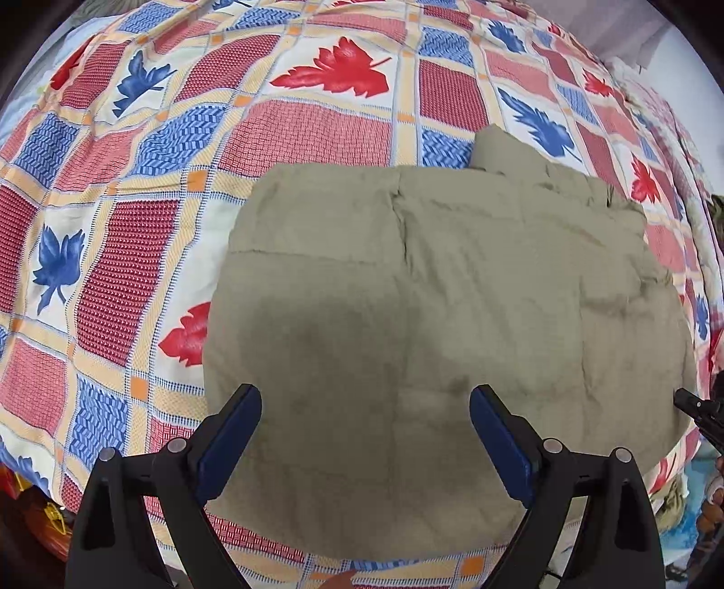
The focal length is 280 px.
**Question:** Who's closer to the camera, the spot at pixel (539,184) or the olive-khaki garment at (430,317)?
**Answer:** The olive-khaki garment at (430,317).

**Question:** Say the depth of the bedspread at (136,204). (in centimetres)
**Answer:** About 18.3 centimeters.

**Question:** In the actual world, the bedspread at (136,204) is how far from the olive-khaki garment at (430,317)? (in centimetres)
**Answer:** About 27.1 centimeters.

